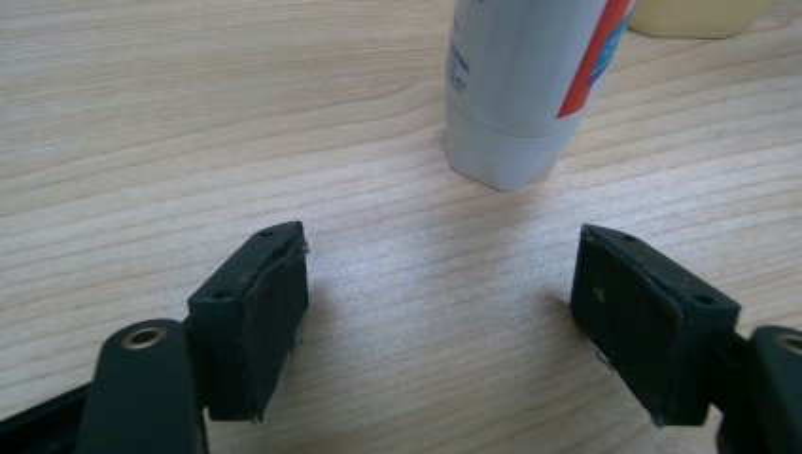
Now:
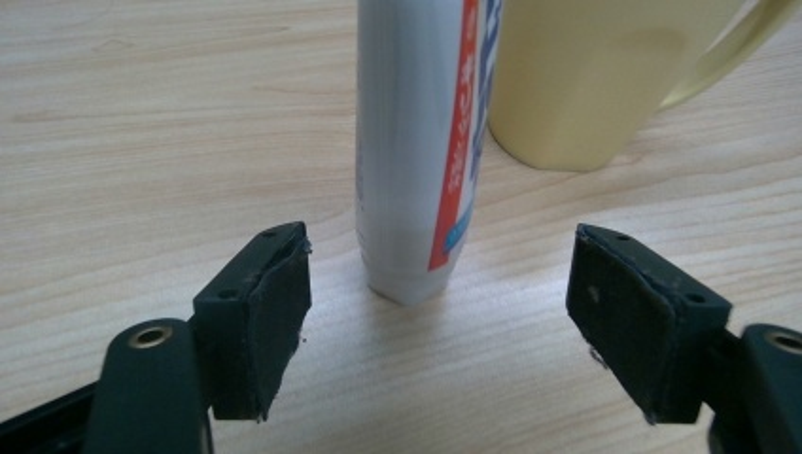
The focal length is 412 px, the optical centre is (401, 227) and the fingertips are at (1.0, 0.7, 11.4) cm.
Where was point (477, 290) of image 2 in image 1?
[590, 175]
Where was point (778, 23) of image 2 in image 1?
out of view
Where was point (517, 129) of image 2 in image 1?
out of view
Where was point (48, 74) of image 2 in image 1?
out of view
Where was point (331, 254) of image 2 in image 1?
[396, 133]
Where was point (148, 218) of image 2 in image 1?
[169, 95]
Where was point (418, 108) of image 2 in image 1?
out of view
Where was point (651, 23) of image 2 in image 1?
out of view
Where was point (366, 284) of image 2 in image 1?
[447, 166]
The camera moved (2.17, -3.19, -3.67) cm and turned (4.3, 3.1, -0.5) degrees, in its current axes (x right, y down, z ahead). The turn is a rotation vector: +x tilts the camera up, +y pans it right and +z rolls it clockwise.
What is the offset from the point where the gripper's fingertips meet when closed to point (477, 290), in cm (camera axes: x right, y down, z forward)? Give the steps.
Match in image 1: (590, 175)
Lens distortion: small
Without the rotation = (590, 175) rotated by (-4.3, -3.1, 0.5) degrees = (563, 209)
Disparity in x = 563 − 477 = 86 px
Pixels from centre = 563 − 401 = 162 px
Depth = (focal length × move right − pixels from centre × move ahead) / disparity = (412 × 2.17 − 162 × (-3.67)) / 86 = (894.04 − (-594.54)) / 86 = 1488.58 / 86 = 17.3 cm
Right of the camera = (x − centre x) × depth / focal length = (477 − 401) × 17.3 / 412 = 3.2 cm
Down from the camera = (y − centre y) × depth / focal length = (290 − 227) × 17.3 / 412 = 2.6 cm
Offset = (right, down, depth) − fingertips = (3.2, 2.6, 17.3) − (1.0, 0.7, 11.4) = (2.2, 1.9, 5.9) cm
Between the fingers? no
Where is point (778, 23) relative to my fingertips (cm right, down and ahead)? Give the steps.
Match in image 1: out of view, so can't triangulate
Depth ≈ 16.6 cm
Right of the camera = (x − centre x) × depth / focal length = (778 − 401) × 16.6 / 412 = 15.2 cm
Down from the camera = (y − centre y) × depth / focal length = (23 − 227) × 16.6 / 412 = -8.2 cm
Offset = (right, down, depth) − fingertips = (15.2, -8.2, 16.6) − (1.0, 0.7, 11.4) = (14.2, -8.9, 5.2) cm
Between the fingers? no
